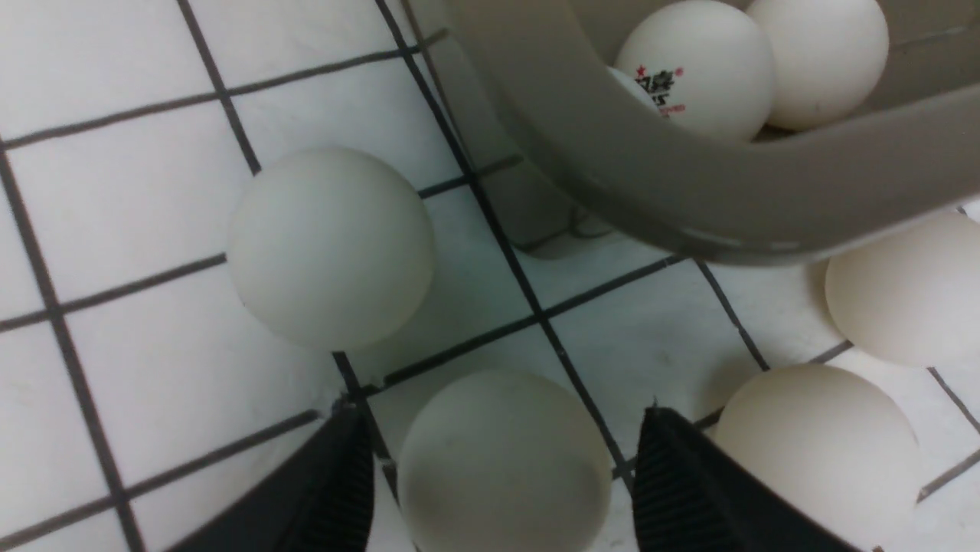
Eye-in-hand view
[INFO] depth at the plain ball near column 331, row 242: 130 mm
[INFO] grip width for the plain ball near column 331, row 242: 39 mm
